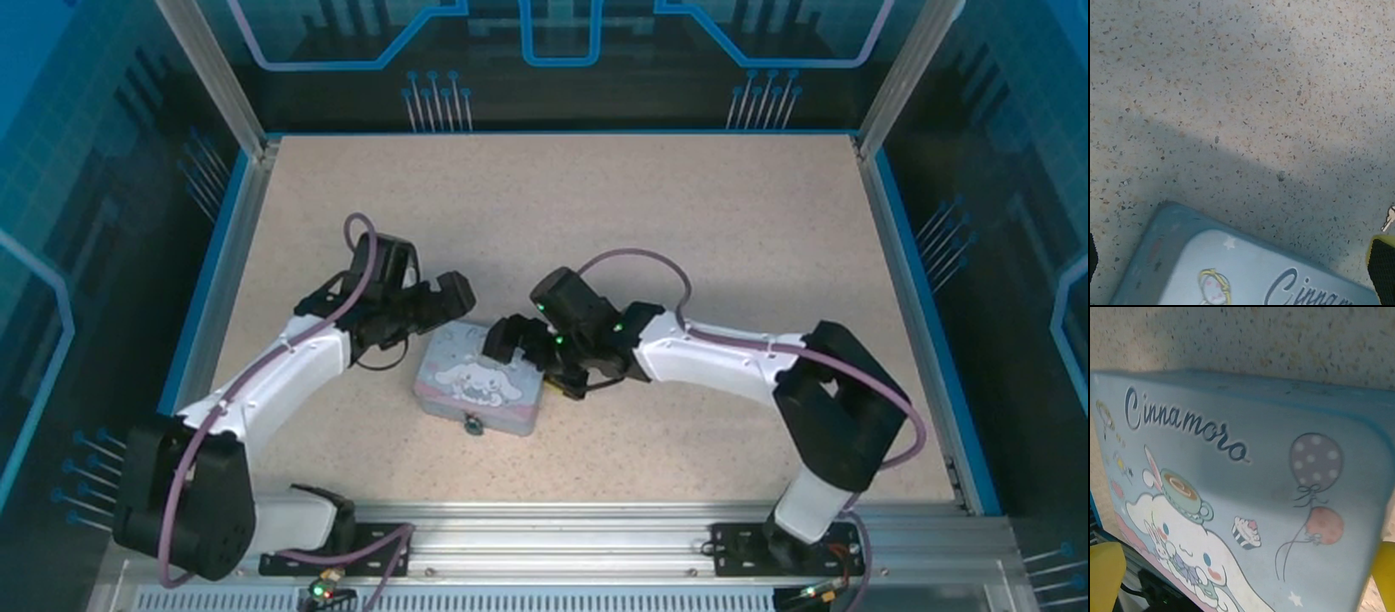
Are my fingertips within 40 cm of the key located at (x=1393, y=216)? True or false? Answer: True
